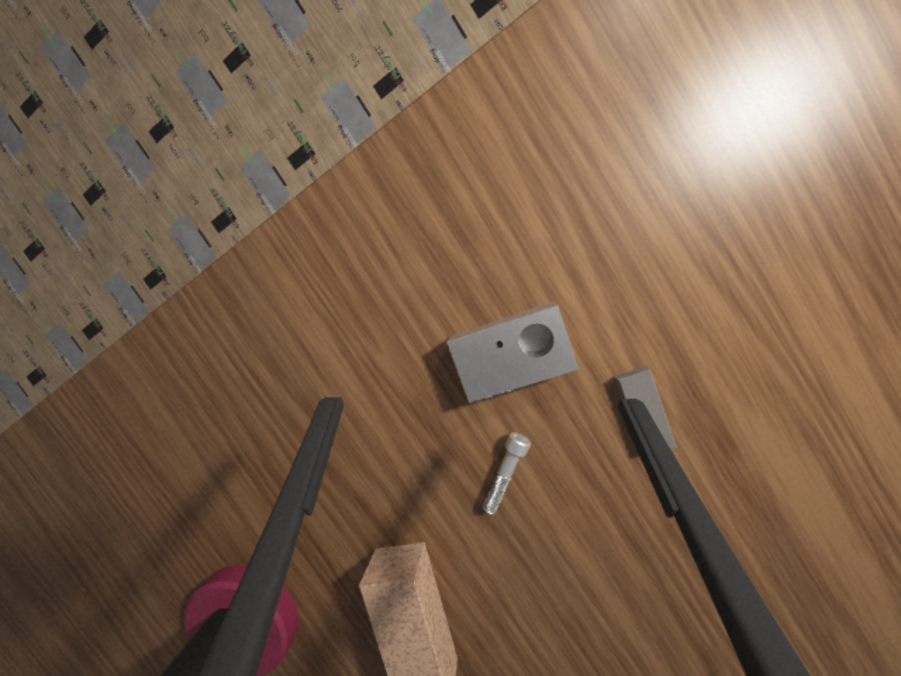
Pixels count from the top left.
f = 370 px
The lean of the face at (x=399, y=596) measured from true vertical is 90 degrees.
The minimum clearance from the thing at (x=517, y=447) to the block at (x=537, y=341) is 34 millimeters.
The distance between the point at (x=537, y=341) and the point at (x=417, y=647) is 225 millimeters.
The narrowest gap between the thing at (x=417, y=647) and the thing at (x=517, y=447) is 58 millimeters.
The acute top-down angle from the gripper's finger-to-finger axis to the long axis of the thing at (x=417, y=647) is 76 degrees.
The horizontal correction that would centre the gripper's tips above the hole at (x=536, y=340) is 31 millimeters.
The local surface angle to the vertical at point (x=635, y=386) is 90 degrees.
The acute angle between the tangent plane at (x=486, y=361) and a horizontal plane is 0 degrees.
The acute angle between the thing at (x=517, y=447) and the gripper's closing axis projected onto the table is 70 degrees.
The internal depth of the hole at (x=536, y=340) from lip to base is 17 millimeters.
